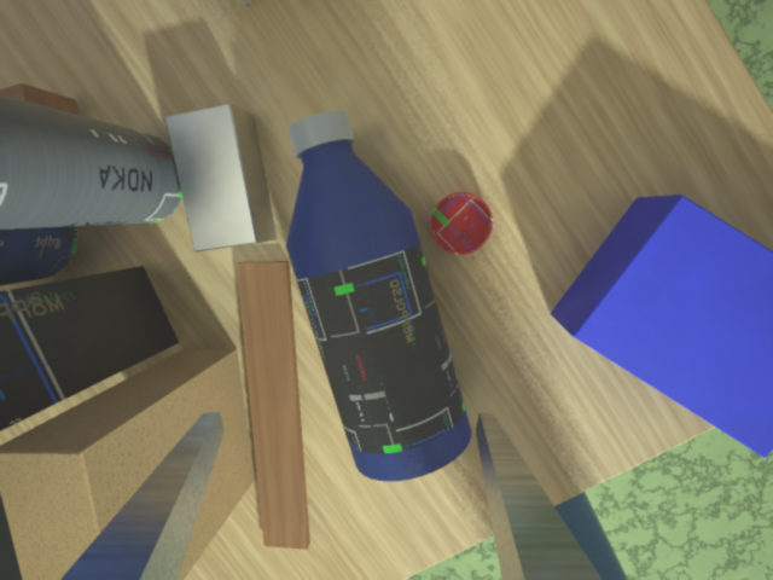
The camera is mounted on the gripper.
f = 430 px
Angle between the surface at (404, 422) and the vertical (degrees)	79
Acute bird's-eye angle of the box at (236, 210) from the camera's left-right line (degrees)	82
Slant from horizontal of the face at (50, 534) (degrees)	0
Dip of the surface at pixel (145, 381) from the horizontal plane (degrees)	90
